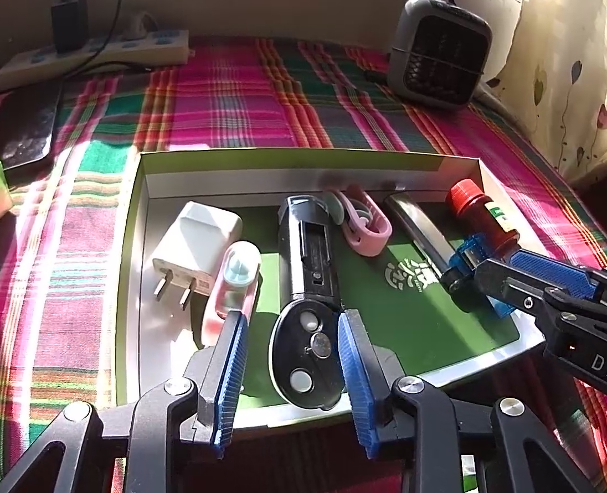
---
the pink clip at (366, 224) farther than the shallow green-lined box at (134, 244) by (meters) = 0.04
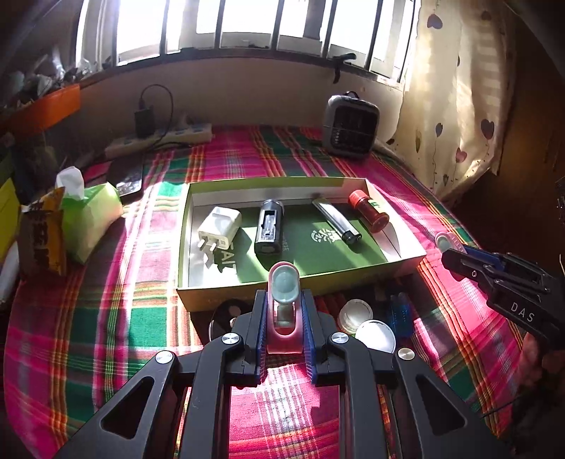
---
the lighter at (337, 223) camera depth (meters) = 0.25
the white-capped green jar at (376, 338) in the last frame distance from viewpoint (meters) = 0.13
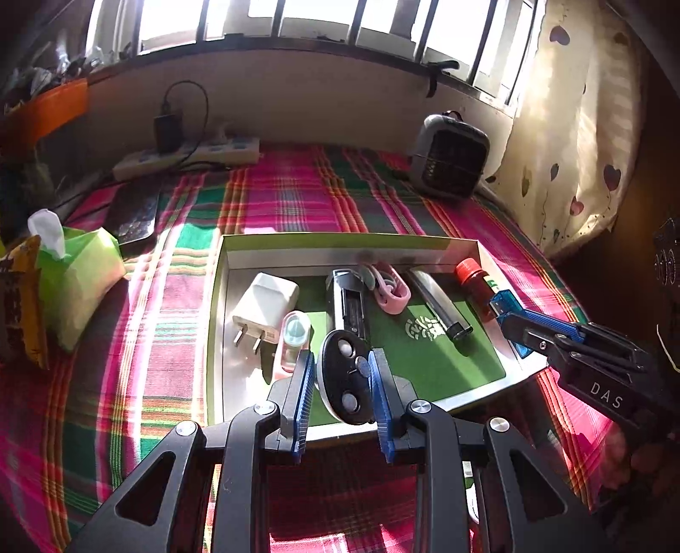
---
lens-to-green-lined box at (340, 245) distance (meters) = 0.21
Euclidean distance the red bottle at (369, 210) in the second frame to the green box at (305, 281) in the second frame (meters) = 0.14
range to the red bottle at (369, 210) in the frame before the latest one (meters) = 0.25
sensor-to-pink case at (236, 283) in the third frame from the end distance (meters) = 0.14
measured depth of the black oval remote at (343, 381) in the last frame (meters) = 0.11
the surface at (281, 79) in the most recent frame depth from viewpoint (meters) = 0.34
